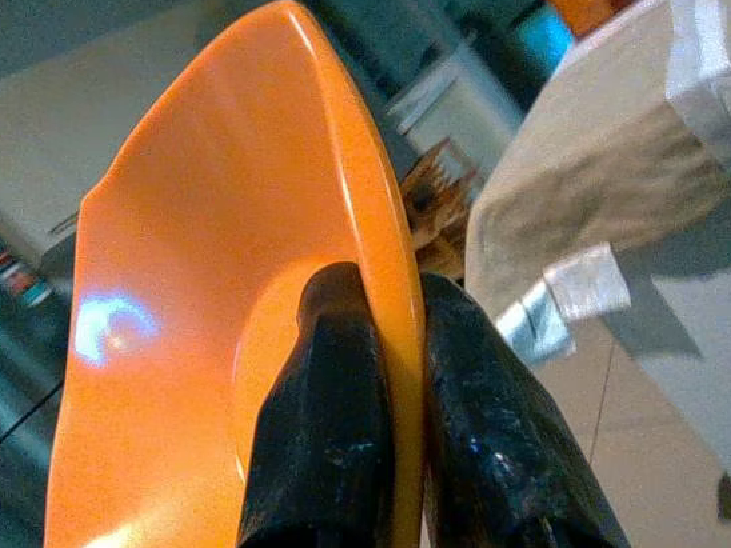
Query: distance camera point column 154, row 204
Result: 18.2 centimetres
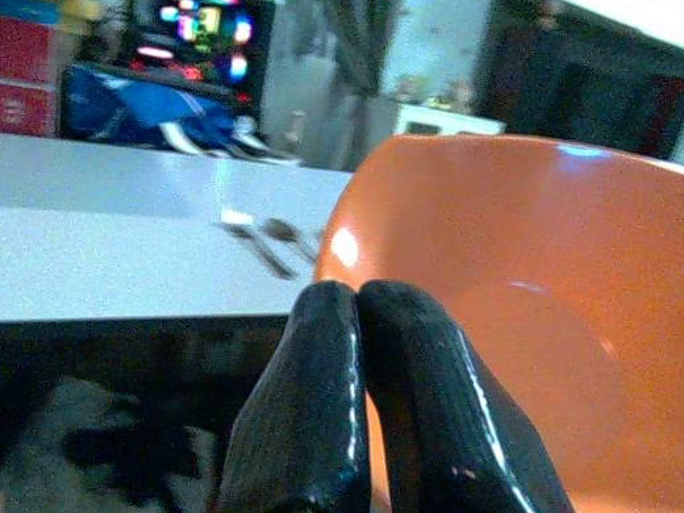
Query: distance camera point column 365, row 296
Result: 9.0 centimetres
